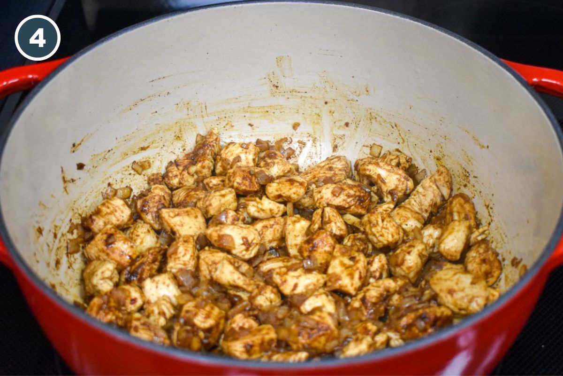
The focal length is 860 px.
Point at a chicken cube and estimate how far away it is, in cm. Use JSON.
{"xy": [236, 239], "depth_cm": 47.6}
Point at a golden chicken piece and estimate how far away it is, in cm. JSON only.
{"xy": [461, 290], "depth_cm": 44.2}
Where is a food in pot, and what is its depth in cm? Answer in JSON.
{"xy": [285, 255], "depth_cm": 50.0}
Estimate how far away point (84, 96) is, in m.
0.484
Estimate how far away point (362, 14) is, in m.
0.503
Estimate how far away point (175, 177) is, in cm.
53.3
